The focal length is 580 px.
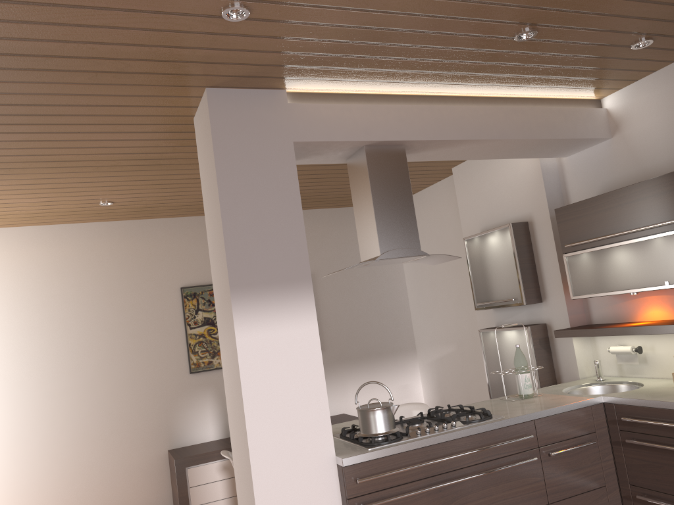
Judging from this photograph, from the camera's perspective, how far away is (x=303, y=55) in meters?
2.58

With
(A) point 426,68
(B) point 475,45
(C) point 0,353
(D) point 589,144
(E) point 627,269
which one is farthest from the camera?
(C) point 0,353

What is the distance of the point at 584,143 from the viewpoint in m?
3.77

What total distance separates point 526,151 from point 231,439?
2507mm

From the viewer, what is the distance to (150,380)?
5.22 meters

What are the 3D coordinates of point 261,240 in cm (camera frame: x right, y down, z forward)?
(-36, -5, 275)

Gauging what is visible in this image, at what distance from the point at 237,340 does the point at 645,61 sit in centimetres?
266

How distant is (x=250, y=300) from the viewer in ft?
8.81

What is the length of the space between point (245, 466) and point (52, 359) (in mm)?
3034

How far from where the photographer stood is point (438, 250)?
5.70 m

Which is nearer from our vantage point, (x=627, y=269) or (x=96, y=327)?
(x=627, y=269)

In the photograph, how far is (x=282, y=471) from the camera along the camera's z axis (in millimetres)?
2617

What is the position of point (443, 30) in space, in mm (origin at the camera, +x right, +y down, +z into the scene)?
(460, -962, 2528)

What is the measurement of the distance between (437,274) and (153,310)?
271 cm

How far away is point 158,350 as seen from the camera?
529 centimetres

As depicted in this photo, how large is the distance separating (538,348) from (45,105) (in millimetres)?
3412

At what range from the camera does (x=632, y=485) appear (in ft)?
10.3

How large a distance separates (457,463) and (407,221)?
1.25 m

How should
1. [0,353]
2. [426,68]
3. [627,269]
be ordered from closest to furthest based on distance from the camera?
[426,68] < [627,269] < [0,353]

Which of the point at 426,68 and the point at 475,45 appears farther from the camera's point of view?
the point at 426,68

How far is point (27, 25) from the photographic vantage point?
2.06 metres

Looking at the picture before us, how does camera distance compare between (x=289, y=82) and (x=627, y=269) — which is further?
(x=627, y=269)

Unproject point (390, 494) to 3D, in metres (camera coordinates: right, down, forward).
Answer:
(0.25, 1.12, 2.71)
